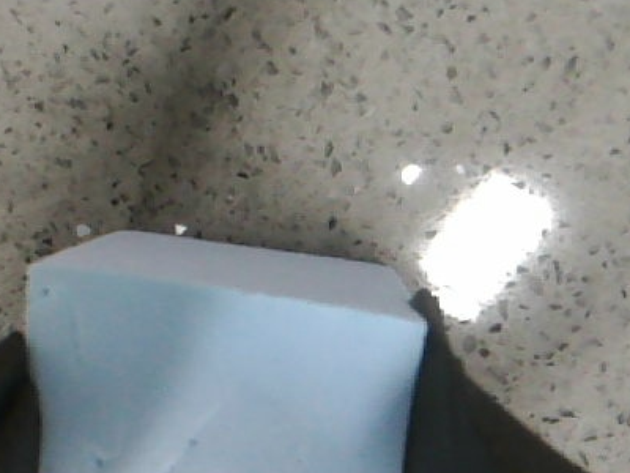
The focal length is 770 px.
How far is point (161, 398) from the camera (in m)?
0.11
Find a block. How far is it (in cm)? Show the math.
Pixel: (226, 387)
Edge pixels: (45, 433), (401, 464)
Size in the image = √((401 - 45)² + (464 - 433)²) = 357 px
Actual size ≈ 5.0 cm
Depth = focal length × actual size / size in the image = 770 × 5.0 / 357 = 10.8 cm
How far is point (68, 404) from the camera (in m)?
0.11
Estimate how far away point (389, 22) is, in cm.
16.3
